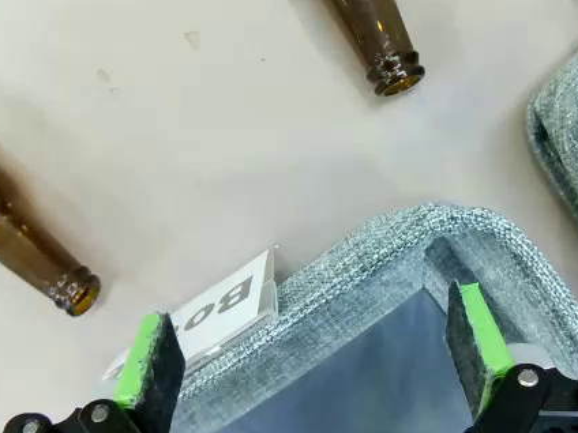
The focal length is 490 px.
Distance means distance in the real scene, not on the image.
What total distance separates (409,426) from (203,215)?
15.6 cm

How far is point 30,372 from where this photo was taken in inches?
10.97

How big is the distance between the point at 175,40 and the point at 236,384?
0.194 meters

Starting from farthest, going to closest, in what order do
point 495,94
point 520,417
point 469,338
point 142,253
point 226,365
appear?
point 142,253
point 495,94
point 226,365
point 469,338
point 520,417

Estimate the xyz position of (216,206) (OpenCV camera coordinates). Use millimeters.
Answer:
(-39, -5, 260)

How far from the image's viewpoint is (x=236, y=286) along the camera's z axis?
23.1 cm

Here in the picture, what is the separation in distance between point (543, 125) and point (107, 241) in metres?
0.245

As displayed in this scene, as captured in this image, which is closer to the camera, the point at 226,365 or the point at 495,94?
the point at 226,365

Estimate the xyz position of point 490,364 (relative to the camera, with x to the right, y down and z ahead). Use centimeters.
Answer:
(4.5, 3.4, 10.2)

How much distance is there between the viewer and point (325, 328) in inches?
9.52

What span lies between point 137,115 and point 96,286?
99 mm

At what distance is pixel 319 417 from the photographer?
244 mm

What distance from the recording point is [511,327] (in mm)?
194

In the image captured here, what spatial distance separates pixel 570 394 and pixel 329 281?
0.101m

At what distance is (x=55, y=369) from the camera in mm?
275

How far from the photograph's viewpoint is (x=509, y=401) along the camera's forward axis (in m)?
0.087

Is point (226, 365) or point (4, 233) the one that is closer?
point (226, 365)

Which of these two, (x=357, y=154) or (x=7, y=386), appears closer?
(x=357, y=154)

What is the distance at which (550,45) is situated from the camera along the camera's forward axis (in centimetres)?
23.3

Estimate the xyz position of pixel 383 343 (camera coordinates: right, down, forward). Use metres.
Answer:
(0.047, 0.064, 0.240)

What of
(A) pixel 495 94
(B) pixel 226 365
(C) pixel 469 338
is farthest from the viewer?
(A) pixel 495 94

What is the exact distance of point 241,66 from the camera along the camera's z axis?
0.260 metres

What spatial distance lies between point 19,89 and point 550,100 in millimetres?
311
